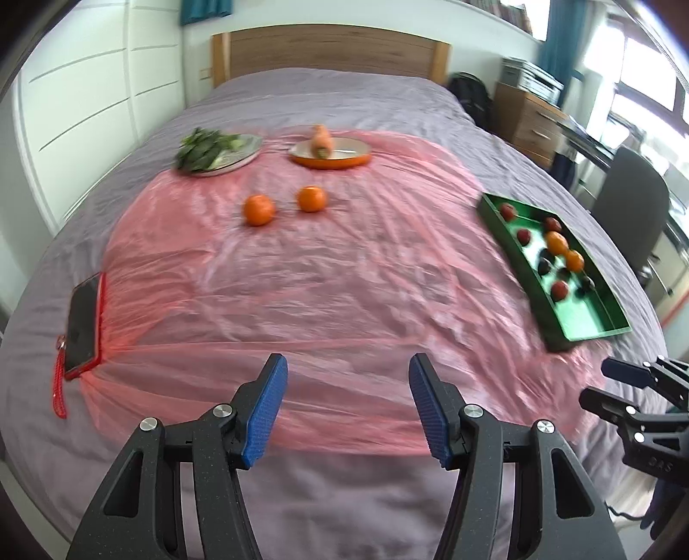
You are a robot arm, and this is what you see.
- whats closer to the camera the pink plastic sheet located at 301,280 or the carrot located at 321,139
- The pink plastic sheet
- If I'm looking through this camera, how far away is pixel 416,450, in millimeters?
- ~171 mm
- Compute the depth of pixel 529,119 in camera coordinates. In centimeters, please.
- ~116.4 cm
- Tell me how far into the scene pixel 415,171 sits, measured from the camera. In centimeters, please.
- ~45.8 cm
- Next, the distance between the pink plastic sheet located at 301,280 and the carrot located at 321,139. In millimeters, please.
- ~339 mm
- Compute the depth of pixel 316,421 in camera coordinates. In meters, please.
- ~0.184 m
